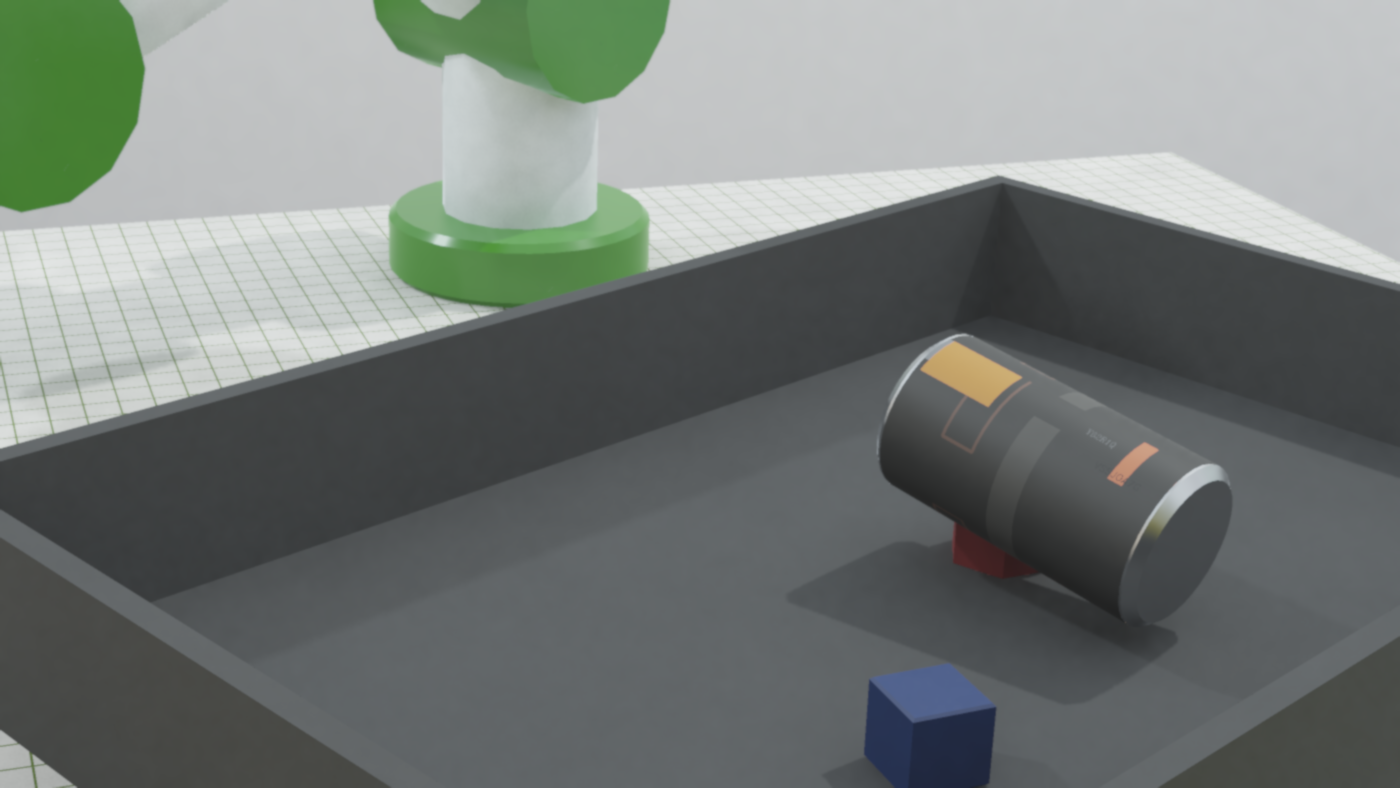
Compared to the cube at pixel [929, 729], how much farther from the lens is the spot at [426, 410]? Answer in a sentence. The spot at [426, 410] is more remote from the camera than the cube at pixel [929, 729] by 19.0 centimetres.
how far is it the can at pixel [1055, 479] to the spot at [874, 622]
Answer in a sentence. A string stretched from the can at pixel [1055, 479] to the spot at [874, 622] would measure 8.9 centimetres.
The can at pixel [1055, 479] vs the spot at [1145, 360]: is the first one nearer the camera? (yes/no) yes
From where this photo was taken, how far away is the spot at [1280, 49]? Answer in a sentence. The distance from the camera to the spot at [1280, 49] is 380.8 centimetres.
